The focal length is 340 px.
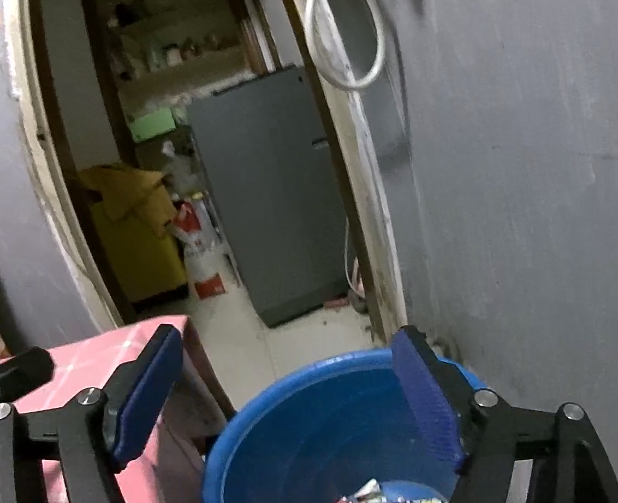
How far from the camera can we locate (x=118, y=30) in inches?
56.89

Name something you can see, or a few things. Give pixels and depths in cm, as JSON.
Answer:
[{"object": "grey wall", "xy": [559, 202], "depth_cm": 38.6}, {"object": "blue bucket", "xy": [286, 449], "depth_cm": 35.0}]

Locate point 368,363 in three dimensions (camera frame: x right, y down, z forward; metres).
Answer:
(0.066, 0.122, 0.351)

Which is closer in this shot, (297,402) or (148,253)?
(297,402)

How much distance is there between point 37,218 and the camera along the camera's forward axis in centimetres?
58.4

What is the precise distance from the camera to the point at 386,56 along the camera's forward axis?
660 millimetres

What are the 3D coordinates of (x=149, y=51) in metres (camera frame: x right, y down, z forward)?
(-0.924, -1.178, 1.560)

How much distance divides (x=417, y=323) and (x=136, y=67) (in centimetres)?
193.8

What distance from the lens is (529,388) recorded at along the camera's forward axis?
54.7 centimetres

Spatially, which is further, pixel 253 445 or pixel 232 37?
pixel 232 37

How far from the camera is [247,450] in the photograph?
1.006ft

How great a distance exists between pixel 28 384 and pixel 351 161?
0.766m

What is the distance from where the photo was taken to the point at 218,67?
171.3cm

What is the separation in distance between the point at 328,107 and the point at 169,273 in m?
1.251

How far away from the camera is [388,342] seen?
96.7 cm

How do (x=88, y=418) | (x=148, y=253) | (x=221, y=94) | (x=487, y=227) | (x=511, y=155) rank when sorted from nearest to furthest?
(x=88, y=418) < (x=511, y=155) < (x=487, y=227) < (x=221, y=94) < (x=148, y=253)

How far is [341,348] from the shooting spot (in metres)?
1.045

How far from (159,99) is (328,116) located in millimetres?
1380
